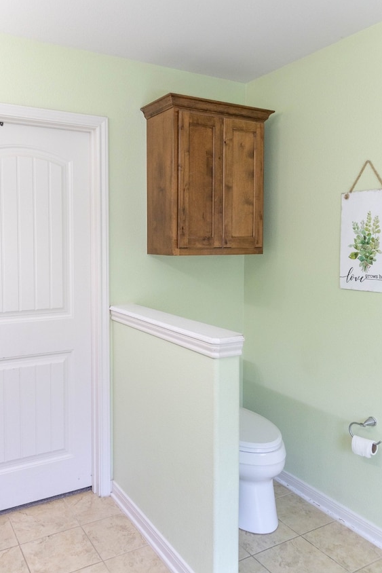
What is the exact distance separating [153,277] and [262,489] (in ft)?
4.09

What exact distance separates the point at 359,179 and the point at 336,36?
2.26 ft

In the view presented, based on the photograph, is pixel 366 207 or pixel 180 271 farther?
pixel 180 271

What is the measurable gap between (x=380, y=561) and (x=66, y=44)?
9.18 ft

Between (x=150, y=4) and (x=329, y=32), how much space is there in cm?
85

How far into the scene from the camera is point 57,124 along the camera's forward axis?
8.16 feet

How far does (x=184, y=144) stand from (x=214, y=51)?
1.72 ft

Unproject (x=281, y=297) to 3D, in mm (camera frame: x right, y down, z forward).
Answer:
(523, 65, 2866)

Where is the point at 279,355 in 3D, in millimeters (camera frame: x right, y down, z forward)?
(516, 400, 2890)

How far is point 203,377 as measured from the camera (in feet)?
6.12

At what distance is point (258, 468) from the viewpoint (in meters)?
2.30

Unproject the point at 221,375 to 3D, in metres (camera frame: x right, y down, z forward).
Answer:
(0.11, 0.32, 1.80)

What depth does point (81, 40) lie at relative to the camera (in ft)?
7.89

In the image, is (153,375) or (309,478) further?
(309,478)

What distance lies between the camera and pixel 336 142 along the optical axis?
2460 mm

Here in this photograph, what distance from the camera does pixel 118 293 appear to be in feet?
8.88

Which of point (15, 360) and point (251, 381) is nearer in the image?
point (15, 360)

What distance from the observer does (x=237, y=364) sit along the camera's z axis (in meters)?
1.83

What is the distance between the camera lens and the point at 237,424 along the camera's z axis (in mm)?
1847

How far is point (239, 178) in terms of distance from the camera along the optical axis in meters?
2.67

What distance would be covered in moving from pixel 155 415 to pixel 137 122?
5.08 ft
